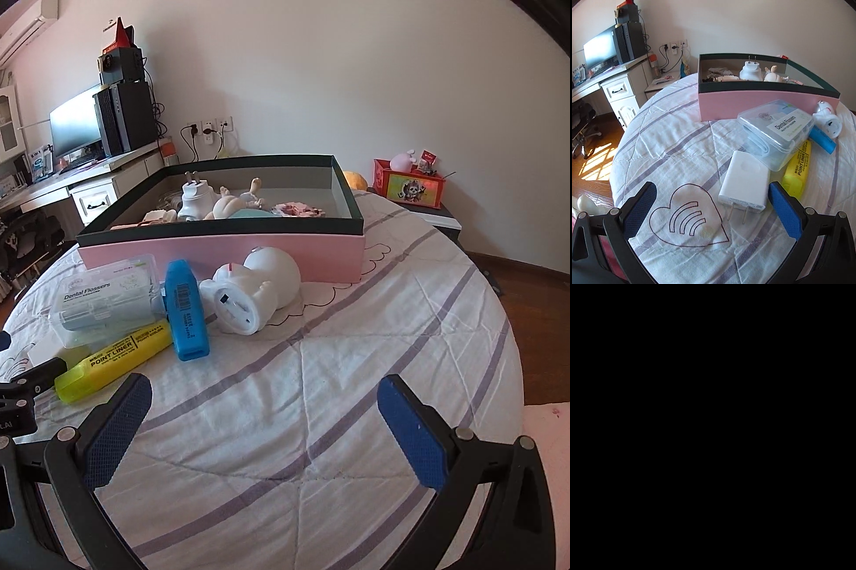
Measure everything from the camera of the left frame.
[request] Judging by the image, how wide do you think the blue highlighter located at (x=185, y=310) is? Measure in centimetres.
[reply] Approx. 2.5 cm.
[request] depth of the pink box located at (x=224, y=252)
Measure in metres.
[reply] Approx. 0.220 m.
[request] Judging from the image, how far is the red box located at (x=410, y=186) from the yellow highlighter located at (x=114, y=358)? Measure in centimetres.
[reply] Approx. 129.9 cm.
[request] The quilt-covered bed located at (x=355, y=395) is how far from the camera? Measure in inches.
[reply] Approx. 5.7 in.
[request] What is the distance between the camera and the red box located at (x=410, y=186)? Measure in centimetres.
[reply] Approx. 103.3 cm.
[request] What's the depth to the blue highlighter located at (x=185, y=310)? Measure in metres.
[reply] Approx. 0.180 m.
